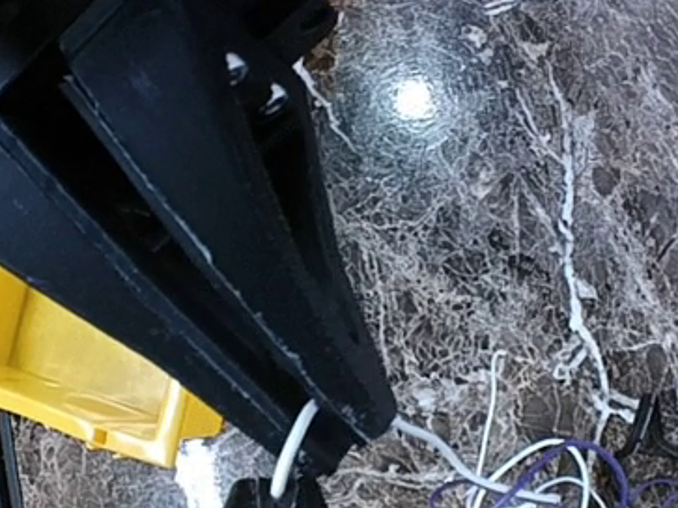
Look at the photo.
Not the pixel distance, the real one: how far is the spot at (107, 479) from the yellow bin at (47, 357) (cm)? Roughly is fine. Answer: 8 centimetres
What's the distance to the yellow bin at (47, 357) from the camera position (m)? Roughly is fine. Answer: 0.35 metres
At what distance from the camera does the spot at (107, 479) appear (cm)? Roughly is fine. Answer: 33 centimetres
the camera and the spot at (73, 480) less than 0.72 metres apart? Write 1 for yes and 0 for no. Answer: 1
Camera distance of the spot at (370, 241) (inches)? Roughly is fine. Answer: 13 inches
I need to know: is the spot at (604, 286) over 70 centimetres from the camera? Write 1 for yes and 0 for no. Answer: 0
